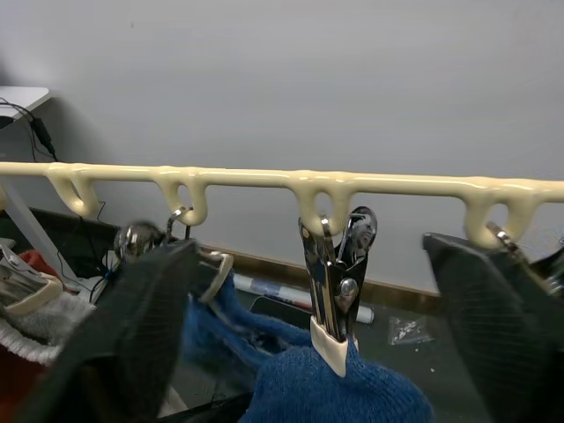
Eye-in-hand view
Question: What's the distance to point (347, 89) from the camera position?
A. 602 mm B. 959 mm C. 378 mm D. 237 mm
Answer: A

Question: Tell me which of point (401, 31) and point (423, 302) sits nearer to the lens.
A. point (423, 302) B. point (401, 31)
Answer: B

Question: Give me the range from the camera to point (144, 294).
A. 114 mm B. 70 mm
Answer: B

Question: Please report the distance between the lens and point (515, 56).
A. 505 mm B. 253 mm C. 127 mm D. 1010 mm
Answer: A

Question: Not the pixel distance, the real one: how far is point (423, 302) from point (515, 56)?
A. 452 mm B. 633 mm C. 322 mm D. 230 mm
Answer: B

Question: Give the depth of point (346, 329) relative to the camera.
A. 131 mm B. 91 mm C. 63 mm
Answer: A

